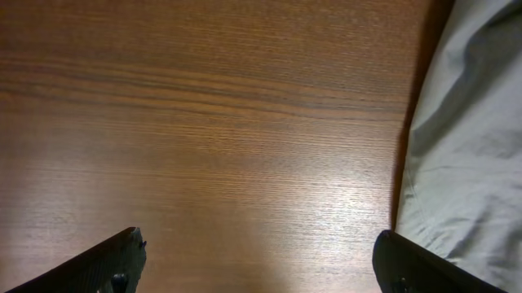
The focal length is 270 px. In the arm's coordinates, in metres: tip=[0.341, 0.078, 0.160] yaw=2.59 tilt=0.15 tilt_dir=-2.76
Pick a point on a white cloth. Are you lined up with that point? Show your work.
White cloth: pixel (459, 219)
Where the gripper would land: (244, 128)
Gap right in the picture ≈ 0.247 m
Gap up in the picture ≈ -0.112 m
Picture right, in the arm's axes = (cos(yaw), sin(yaw)) = (cos(2.59), sin(2.59)) = (-0.852, 0.524)
Picture up, in the arm's axes = (-sin(yaw), cos(yaw)) = (-0.524, -0.852)
Move = gap right × picture right + gap up × picture up = 0.247 × (-0.852, 0.524) + (-0.112) × (-0.524, -0.852) = (-0.152, 0.225) m
Goal = tip + move = (0.341, 0.078) + (-0.152, 0.225) = (0.189, 0.303) m
Distance to move = √((-0.152)² + 0.225²) = 0.272 m
Lined up (within 0.02 m)? 0.272 ≥ 0.02, so no
